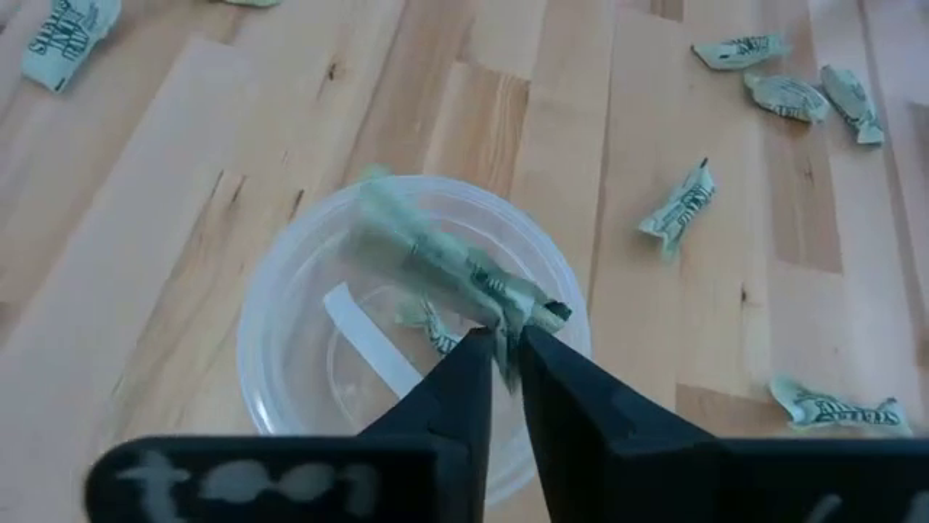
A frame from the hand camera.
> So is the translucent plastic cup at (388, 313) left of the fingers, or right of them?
left
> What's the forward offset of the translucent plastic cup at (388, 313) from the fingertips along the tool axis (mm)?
81
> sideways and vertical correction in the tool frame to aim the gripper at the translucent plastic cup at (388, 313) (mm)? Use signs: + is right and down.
(-44, 30)
